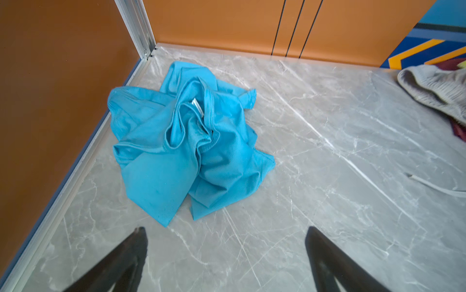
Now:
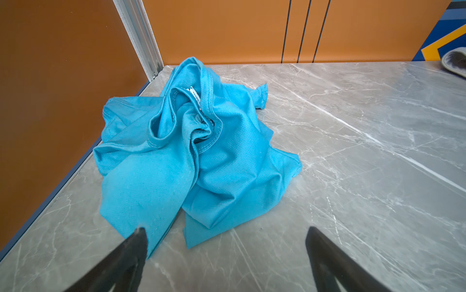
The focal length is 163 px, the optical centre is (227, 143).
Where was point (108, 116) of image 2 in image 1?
[113, 107]
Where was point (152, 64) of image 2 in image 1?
[142, 38]
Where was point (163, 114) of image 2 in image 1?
[174, 124]
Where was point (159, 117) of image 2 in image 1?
[170, 127]
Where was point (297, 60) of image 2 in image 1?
[286, 54]
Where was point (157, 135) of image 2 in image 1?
[170, 143]
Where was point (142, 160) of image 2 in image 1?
[157, 158]
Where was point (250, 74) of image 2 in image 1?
[242, 68]
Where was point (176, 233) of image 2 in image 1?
[184, 210]
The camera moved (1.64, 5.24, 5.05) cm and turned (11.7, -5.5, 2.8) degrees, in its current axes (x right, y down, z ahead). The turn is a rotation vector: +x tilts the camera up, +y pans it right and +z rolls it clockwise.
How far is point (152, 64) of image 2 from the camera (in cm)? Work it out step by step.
Match in image 1: (142, 38)
Lens distortion: small, but non-square pixels can throw off triangulation
Estimated depth ~ 43.6 cm
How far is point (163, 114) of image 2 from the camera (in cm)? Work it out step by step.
Match in image 1: (174, 124)
Lens distortion: small
Without the rotation = (174, 124) rotated by (-11.7, 5.5, -2.8) degrees = (191, 160)
Disparity in y = 160 - 114 = 46 px
Pixels from centre = 160 - 143 = 17 px
Depth = (focal length * move down - pixels from centre * move ahead) / disparity = (163 * 5.24 - 17 * 5.05) / 46 = (854.12 - 85.85) / 46 = 768.27 / 46 = 16.7 cm
